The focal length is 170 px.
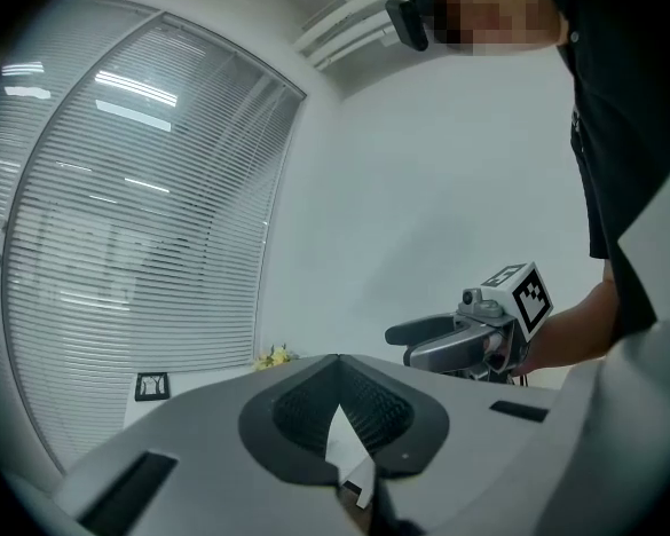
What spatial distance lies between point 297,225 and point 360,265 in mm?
434

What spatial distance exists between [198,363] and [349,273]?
781 millimetres

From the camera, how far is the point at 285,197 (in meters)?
0.861

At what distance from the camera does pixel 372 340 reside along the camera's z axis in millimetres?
675

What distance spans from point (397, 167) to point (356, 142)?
402mm

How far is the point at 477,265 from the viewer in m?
0.483

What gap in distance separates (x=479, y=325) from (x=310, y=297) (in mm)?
835

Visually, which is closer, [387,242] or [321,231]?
[387,242]

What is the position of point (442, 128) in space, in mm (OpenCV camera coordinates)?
(501, -667, 601)

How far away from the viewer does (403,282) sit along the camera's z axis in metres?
0.650

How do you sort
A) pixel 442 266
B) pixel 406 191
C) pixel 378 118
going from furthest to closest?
pixel 378 118
pixel 406 191
pixel 442 266

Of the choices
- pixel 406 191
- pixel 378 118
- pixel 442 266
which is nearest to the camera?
pixel 442 266

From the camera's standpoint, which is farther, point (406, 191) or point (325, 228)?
point (325, 228)

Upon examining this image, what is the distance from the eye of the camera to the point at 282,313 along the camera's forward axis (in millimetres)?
849

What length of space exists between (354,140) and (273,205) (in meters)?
0.671

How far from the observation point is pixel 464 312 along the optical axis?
190 millimetres

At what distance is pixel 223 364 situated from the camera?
2.115ft

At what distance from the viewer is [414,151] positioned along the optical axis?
687 mm

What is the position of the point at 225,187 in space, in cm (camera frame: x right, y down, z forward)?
(-48.7, -35.5, 65.9)

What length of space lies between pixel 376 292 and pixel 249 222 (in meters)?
0.659

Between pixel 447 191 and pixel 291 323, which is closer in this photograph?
pixel 447 191

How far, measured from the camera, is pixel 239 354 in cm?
70.6

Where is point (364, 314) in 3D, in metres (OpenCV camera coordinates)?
(0.127, 0.201, 0.723)
